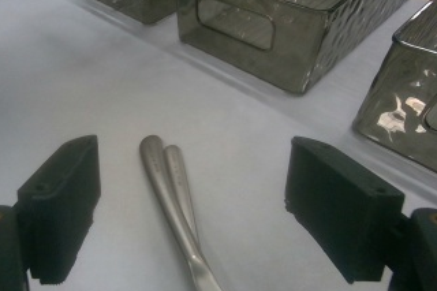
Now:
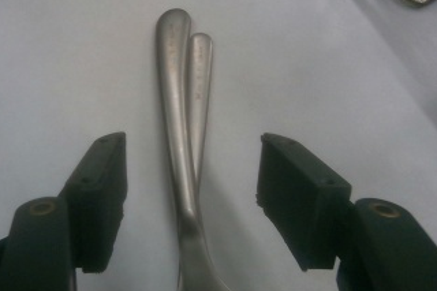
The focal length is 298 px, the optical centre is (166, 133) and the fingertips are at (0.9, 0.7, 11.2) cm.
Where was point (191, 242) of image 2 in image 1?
[202, 279]
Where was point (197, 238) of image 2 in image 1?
[206, 276]
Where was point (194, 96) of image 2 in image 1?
[176, 184]
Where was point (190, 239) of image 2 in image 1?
[201, 277]
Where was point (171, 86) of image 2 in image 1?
[158, 181]
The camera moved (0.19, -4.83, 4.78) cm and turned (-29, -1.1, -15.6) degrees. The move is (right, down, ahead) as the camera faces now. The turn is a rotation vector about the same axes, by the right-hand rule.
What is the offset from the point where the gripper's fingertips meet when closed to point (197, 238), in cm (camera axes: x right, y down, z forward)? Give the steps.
In image 1: (206, 276)
Lens distortion: small
With the camera's turn undone = (206, 276) rotated by (29, 1.1, 15.6) degrees = (191, 123)
Shift in y = 123 - 238 = -115 px
Pixels from centre = 123 - 133 = -10 px
Depth = (focal length * move down - pixels from centre * move ahead) / shift = (298 * (-4.83) - (-10) * 4.78) / (-115) = (-1439.34 - (-47.8)) / (-115) = -1391.54 / (-115) = 12.1 cm
Right of the camera = (x - centre x) * depth / focal length = (197 - 166) * 12.1 / 298 = 1.3 cm
Down from the camera = (y - centre y) * depth / focal length = (238 - 133) * 12.1 / 298 = 4.3 cm
From the fingertips = (right, down, depth) - fingertips = (1.3, 4.3, 12.1) - (0.9, 0.7, 11.2) = (0.4, 3.6, 0.9) cm
Would the fingertips close on that exact spot? no
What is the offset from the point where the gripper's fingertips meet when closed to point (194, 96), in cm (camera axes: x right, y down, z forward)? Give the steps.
In image 1: (176, 184)
Lens distortion: small
With the camera's turn undone = (176, 184) rotated by (29, 1.1, 15.6) degrees = (189, 32)
Shift in y = 32 - 96 = -64 px
Pixels from centre = 32 - 133 = -101 px
Depth = (focal length * move down - pixels from centre * move ahead) / shift = (298 * (-4.83) - (-101) * 4.78) / (-64) = (-1439.34 - (-482.78)) / (-64) = -956.56 / (-64) = 14.9 cm
Right of the camera = (x - centre x) * depth / focal length = (194 - 166) * 14.9 / 298 = 1.4 cm
Down from the camera = (y - centre y) * depth / focal length = (96 - 133) * 14.9 / 298 = -1.9 cm
From the fingertips = (right, down, depth) - fingertips = (1.4, -1.9, 14.9) - (0.9, 0.7, 11.2) = (0.5, -2.6, 3.7) cm
Would the fingertips close on that exact spot? no
